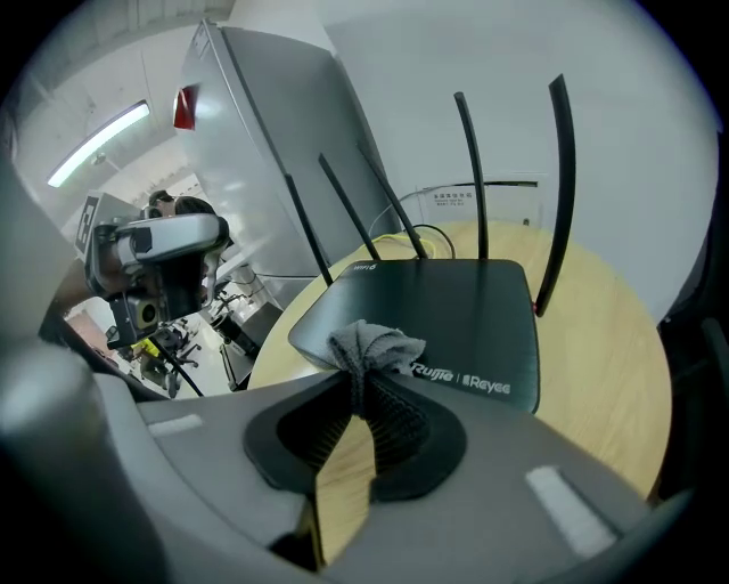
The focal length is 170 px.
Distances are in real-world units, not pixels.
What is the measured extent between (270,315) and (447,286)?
820 millimetres

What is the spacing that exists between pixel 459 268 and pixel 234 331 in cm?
73.5

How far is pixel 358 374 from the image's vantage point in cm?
10.0

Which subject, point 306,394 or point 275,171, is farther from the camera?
point 275,171

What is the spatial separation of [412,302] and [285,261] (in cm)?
46.4

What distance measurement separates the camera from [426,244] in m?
0.323

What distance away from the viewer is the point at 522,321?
10.5cm

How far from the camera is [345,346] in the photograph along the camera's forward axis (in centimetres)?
10.6

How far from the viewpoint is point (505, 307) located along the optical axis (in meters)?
0.121

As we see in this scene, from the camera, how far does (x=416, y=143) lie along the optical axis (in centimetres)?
34.7

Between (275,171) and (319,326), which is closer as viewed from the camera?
(319,326)

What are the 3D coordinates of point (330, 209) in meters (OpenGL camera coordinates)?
(-0.097, 0.234, -0.480)

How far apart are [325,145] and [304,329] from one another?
0.542 metres

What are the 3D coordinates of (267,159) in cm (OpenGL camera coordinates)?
(-21.3, 28.5, -29.8)

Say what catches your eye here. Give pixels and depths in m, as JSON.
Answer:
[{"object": "black router", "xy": [439, 319], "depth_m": 0.141}, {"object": "small grey cloth", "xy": [368, 346], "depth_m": 0.107}]

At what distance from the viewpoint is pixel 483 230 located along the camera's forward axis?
0.169 m

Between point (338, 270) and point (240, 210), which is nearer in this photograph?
point (338, 270)

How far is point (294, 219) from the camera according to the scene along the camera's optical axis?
1.245 feet
